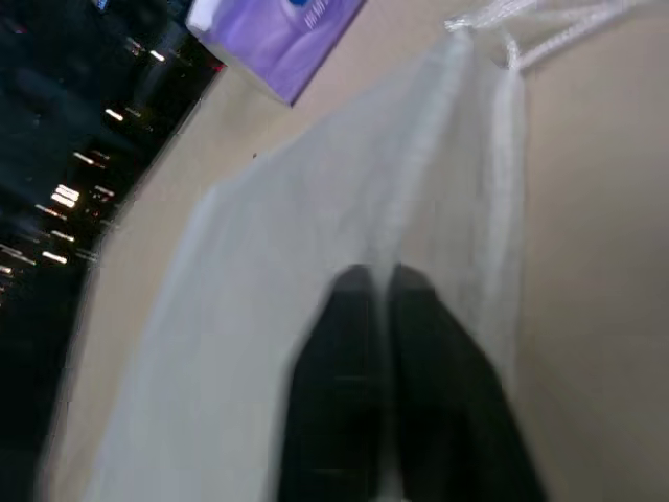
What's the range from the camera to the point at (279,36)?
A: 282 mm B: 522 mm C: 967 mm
A
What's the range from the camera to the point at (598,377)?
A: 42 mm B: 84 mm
B
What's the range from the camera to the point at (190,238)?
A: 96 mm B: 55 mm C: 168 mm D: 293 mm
D
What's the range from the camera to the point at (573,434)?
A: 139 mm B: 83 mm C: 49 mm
B
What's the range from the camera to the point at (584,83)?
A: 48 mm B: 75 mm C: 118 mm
C
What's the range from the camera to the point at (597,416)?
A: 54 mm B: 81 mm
B
